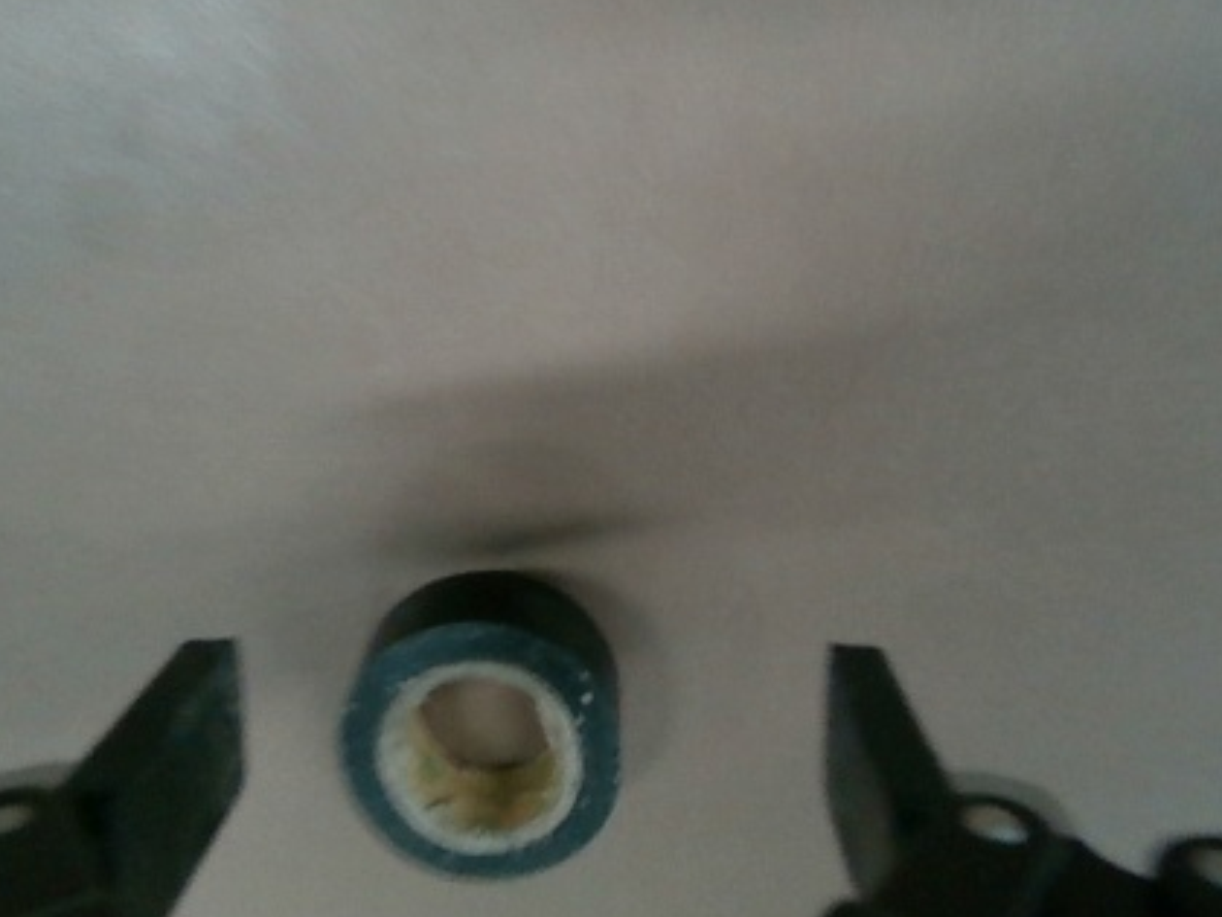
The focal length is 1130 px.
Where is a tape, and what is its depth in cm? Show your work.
Position in the image: (481, 726)
Endpoints: (480, 574), (480, 877)
Apparent size = 877 - 574 = 303 px
True size ≈ 5.4 cm
Depth = focal length · true size / apparent size = 1130 · 5.4 / 303 = 20.1 cm
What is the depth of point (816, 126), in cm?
18.1
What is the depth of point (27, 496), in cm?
19.9
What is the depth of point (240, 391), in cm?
19.3
